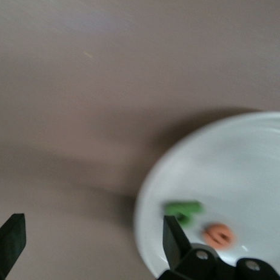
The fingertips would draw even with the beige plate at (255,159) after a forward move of 0.04 meters.
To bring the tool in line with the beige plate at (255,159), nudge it right.
